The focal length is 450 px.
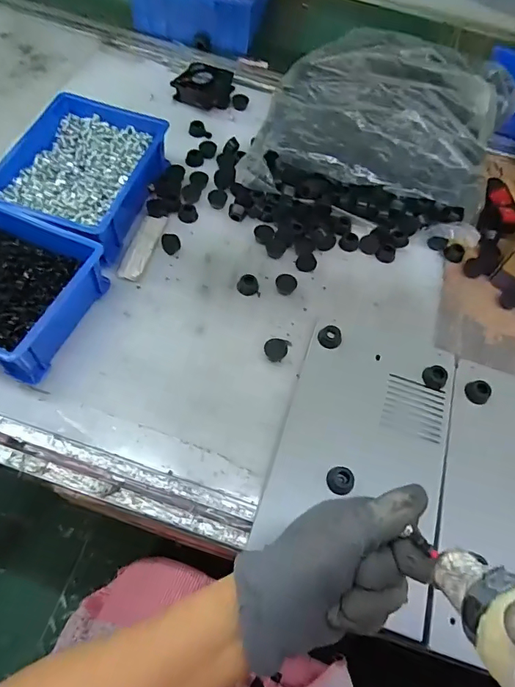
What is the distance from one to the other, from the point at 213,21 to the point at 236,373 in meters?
0.578

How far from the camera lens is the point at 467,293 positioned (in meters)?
0.549

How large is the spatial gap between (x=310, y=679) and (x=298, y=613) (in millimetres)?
331

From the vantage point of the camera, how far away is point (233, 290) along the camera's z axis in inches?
20.81

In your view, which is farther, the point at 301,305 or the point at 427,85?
the point at 427,85

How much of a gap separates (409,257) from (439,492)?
286 mm

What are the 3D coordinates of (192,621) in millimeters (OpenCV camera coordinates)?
(-39, 167, 272)

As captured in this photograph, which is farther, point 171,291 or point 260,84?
point 260,84

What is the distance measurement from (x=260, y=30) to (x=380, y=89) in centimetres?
35.2

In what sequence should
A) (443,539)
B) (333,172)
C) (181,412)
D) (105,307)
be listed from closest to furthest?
(443,539) < (181,412) < (105,307) < (333,172)

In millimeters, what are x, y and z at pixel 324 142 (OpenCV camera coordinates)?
(82, -246, 552)

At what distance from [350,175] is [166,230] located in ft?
0.770

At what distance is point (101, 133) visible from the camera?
1.876ft

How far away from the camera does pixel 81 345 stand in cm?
47.8

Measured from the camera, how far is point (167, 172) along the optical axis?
1.927 feet

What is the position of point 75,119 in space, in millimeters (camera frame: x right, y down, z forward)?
(-232, -285, 575)

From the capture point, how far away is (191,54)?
2.337ft

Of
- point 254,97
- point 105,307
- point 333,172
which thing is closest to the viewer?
point 105,307

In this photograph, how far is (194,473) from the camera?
0.424m

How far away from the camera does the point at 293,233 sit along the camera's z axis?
0.557m

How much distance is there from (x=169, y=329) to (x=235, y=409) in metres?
0.117

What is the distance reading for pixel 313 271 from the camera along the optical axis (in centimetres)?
54.1
